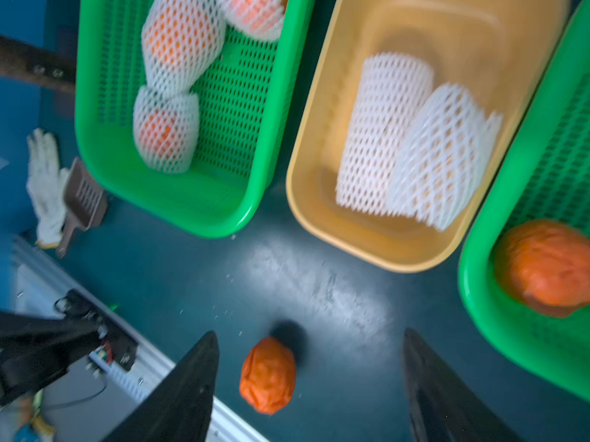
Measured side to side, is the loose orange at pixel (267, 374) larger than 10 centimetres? No.
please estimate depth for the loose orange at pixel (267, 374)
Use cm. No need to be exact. 30
